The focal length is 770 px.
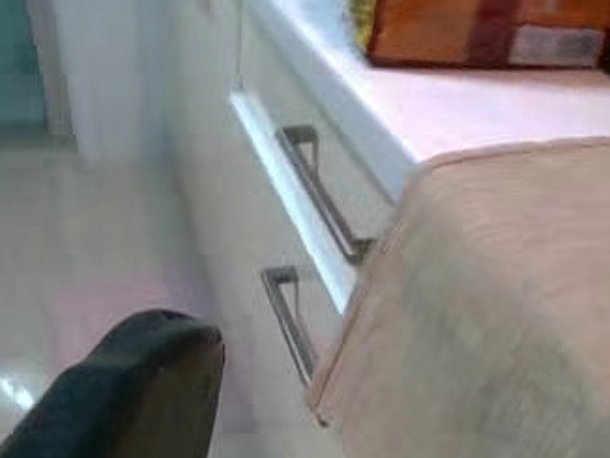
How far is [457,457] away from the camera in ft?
0.963

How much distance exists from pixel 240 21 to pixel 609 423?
2.098 feet

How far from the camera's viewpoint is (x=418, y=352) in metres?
0.331

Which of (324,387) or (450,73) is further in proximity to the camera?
(450,73)

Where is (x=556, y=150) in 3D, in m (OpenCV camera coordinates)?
(0.128, -0.040, 0.378)

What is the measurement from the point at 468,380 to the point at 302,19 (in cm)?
35.7

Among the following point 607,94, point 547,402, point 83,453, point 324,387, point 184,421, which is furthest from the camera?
point 607,94

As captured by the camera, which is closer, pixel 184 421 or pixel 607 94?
pixel 184 421

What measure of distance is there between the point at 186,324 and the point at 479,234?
0.754ft

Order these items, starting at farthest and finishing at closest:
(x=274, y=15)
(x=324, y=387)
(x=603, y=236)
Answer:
(x=274, y=15)
(x=324, y=387)
(x=603, y=236)

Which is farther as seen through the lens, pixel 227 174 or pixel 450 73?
pixel 227 174

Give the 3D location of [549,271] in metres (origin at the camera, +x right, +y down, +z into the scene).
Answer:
(0.093, 0.016, 0.279)

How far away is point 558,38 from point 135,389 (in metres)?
0.474

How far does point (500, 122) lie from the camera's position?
0.417m

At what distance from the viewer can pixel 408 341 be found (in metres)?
0.339

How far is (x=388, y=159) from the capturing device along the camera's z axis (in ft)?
1.337

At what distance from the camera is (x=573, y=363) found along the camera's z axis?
240 mm

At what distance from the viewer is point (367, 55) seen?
1.586 feet

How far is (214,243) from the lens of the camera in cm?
113.9

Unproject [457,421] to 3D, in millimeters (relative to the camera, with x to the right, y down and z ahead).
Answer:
(61, 78, 296)

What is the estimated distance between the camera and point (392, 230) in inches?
14.53

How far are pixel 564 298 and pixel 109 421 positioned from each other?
0.224m
